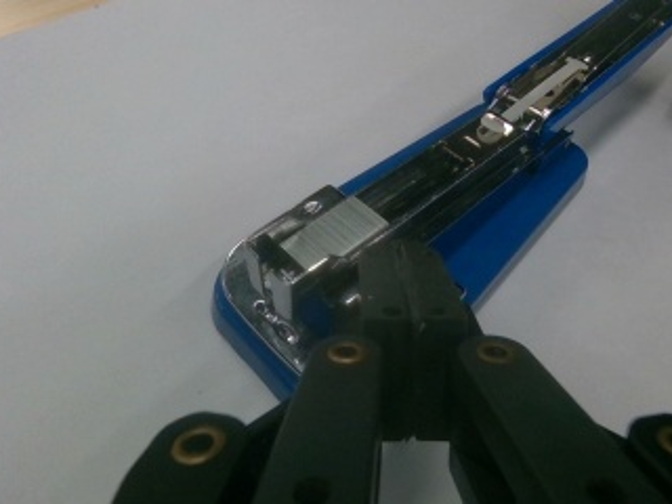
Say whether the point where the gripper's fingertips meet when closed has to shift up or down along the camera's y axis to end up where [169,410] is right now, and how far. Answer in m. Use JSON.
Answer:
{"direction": "down", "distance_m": 0.032}

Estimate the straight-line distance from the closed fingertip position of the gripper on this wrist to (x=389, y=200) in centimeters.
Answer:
2.1

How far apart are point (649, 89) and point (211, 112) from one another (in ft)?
0.65

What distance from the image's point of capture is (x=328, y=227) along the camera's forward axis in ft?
0.34

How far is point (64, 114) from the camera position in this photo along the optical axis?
0.18 m

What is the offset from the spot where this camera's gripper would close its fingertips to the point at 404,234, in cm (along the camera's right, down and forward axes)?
(0.4, -1.2, 0.2)

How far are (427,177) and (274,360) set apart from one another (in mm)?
61

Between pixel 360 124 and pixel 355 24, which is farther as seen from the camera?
pixel 355 24

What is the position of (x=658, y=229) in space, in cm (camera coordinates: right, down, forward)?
(11.2, -0.8, 15.3)

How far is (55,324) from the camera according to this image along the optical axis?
0.13 meters

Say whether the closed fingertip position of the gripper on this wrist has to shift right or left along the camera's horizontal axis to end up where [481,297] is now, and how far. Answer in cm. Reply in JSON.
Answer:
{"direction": "right", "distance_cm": 2.8}

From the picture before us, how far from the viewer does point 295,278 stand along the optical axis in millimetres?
97

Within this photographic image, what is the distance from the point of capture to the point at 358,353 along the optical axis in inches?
2.73

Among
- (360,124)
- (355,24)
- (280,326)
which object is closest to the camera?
(280,326)

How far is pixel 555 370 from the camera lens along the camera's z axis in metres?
0.12

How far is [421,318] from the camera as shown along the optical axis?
0.07 meters

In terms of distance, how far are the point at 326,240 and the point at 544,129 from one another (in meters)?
0.09

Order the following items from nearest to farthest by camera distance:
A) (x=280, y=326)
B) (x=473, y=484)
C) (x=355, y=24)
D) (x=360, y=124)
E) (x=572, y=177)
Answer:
(x=473, y=484) < (x=280, y=326) < (x=572, y=177) < (x=360, y=124) < (x=355, y=24)

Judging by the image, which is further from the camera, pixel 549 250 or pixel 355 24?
pixel 355 24

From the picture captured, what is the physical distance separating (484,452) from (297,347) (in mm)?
44

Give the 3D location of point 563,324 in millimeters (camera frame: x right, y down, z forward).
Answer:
(66, 21, 130)

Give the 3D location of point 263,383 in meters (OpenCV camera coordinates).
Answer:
(-0.019, 0.034, 0.118)

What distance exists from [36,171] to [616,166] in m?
0.21

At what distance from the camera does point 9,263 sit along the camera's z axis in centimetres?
13.9

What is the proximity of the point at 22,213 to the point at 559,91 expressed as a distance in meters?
0.18

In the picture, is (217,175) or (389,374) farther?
(217,175)

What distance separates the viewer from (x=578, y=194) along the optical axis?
162mm
